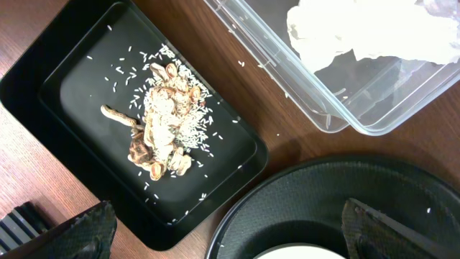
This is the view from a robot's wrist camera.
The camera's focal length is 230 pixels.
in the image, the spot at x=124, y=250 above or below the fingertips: Below.
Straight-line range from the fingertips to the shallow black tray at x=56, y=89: 12.1 in.
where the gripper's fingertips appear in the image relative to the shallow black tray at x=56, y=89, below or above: Below.
